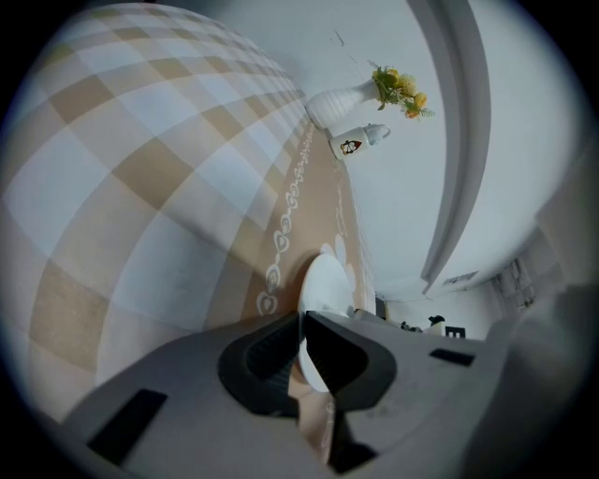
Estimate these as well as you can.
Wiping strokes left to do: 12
**Which is farther out, the spot at pixel [347, 198] or the spot at pixel [266, 330]? Format: JSON**
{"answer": "spot at pixel [347, 198]"}

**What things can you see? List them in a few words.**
Checked tablecloth, white plate, vase with flowers, small white bottle, gripper

**How far off is the plate at [328, 284] from whoever took this picture, in inches? Format: JSON**
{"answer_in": 6.2}

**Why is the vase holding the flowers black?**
The vase isn't black; it's white.

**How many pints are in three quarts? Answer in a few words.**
Six pints

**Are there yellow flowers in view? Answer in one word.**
Yes

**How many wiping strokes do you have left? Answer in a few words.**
12 strokes

